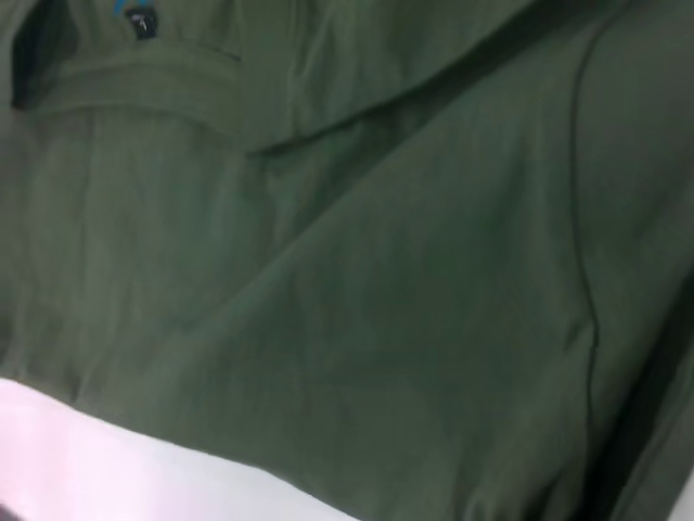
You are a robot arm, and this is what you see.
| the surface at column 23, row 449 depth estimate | 38.2 cm |
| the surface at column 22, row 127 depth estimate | 37.6 cm |
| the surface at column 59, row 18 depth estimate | 35.7 cm |
